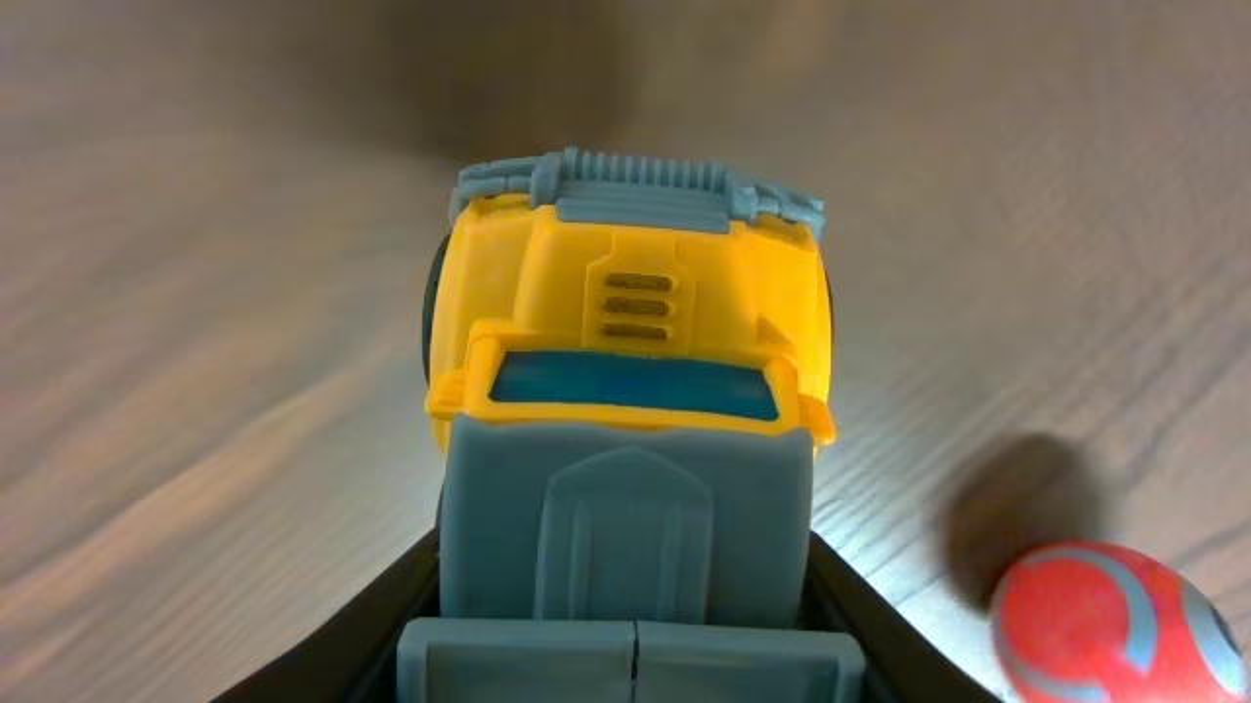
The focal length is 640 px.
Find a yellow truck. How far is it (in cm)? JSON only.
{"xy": [626, 393], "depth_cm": 7.2}
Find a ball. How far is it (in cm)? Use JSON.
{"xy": [1105, 625], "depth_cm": 16.9}
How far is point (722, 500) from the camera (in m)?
0.07
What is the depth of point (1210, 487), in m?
0.21
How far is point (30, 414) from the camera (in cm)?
18.2
